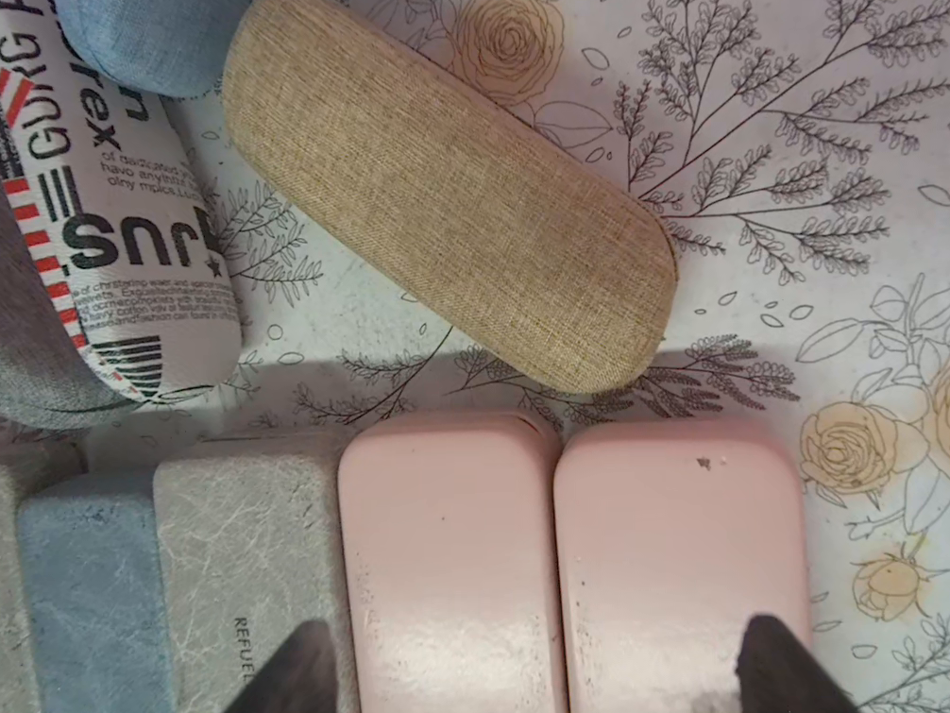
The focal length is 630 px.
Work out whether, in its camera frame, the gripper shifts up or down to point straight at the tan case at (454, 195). up
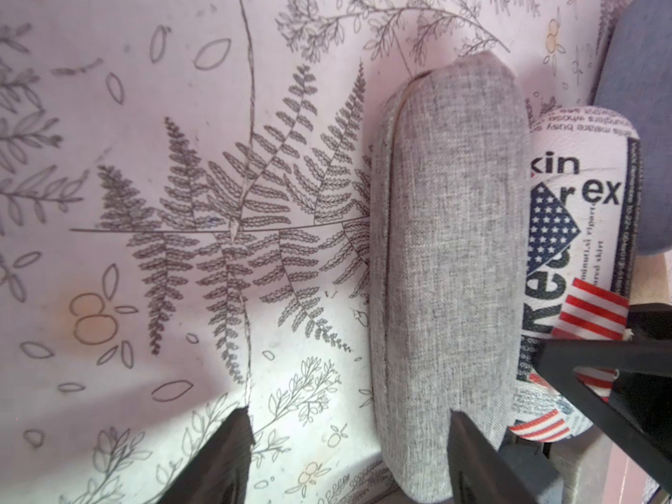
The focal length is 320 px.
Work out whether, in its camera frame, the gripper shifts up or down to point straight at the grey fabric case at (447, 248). up
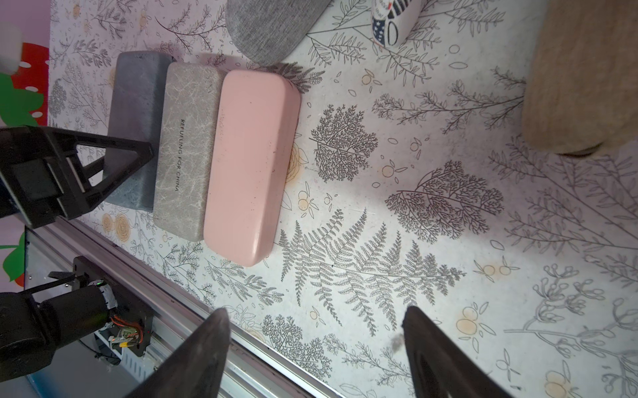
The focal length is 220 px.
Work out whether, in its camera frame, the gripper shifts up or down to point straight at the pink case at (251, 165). up
